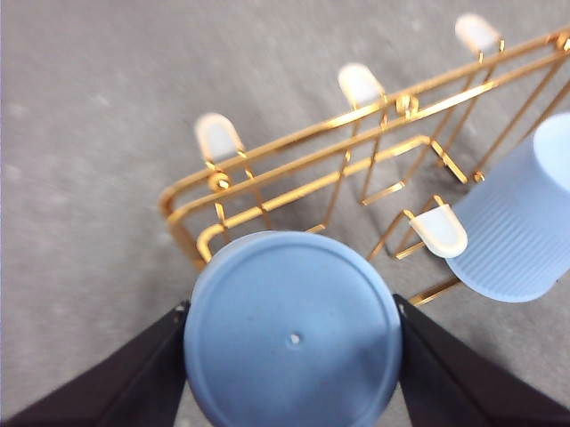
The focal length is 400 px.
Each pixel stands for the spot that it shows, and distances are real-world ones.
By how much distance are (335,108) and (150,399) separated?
33.8 centimetres

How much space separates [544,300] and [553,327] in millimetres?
21

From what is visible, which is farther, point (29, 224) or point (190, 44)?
point (190, 44)

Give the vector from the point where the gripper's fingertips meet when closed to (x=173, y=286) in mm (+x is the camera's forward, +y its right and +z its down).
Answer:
(200, -95, 28)

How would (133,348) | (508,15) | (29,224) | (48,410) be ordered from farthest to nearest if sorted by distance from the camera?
(508,15)
(29,224)
(133,348)
(48,410)

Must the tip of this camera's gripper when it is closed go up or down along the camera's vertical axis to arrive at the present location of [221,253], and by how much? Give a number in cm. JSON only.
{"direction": "up", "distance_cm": 1.8}

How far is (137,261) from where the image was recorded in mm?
331

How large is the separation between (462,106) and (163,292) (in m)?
0.320

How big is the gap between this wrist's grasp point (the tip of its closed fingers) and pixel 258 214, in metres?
0.227

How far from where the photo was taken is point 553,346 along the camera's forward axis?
0.305 meters

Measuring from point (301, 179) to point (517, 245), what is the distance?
18.2 centimetres

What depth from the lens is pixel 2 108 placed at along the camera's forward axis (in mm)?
392

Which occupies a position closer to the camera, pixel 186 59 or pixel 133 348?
pixel 133 348

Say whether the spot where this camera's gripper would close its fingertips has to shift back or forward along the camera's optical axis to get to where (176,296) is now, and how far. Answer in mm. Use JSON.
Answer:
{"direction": "forward", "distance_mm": 196}

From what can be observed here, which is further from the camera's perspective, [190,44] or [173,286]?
[190,44]

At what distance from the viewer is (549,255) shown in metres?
0.227

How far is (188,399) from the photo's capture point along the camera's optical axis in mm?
291

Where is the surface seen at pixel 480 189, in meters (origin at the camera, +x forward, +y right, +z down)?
(0.254, 0.118, -0.016)

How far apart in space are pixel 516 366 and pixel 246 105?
0.315 metres

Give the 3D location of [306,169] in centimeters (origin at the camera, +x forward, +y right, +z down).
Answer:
(36.4, 1.4, -4.0)

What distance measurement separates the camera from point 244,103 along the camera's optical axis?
39.2cm

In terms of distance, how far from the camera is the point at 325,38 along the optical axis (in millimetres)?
425

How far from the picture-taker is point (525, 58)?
41.3 cm

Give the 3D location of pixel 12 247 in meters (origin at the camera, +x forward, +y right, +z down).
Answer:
(0.337, -0.231, 0.028)

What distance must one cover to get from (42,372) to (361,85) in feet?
0.982

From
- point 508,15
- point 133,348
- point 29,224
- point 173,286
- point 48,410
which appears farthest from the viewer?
point 508,15

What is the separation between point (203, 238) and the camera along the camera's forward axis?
1.105 feet
